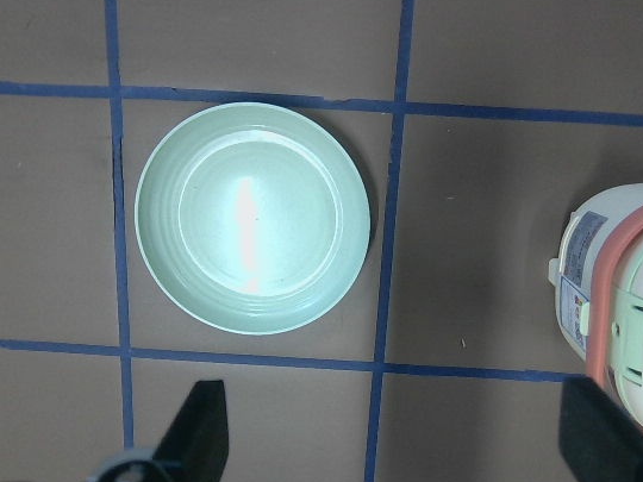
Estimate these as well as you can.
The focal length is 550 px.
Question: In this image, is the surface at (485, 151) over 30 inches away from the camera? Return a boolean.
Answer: false

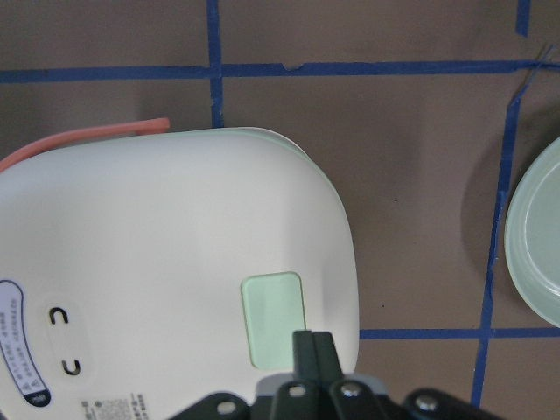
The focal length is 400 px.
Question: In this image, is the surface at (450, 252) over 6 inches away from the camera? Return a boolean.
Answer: true

